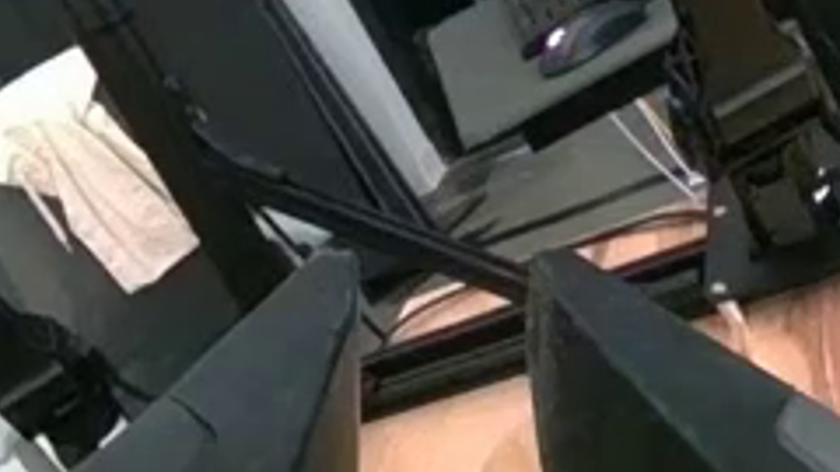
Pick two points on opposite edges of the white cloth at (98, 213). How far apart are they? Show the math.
Actual size ≈ 42.9 cm
Edges: (19, 82), (142, 285)
Apparent size = √((142 - 19)² + (285 - 82)²) = 237 px
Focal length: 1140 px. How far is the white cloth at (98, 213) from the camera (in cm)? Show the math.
Depth = focal length × actual size / apparent size = 1140 × 42.9 / 237 = 206.4 cm
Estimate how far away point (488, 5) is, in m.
1.625
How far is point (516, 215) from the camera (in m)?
3.191
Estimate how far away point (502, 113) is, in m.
1.202
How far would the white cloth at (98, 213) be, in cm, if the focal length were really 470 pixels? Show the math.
Depth = focal length × actual size / apparent size = 470 × 42.9 / 237 = 85.1 cm
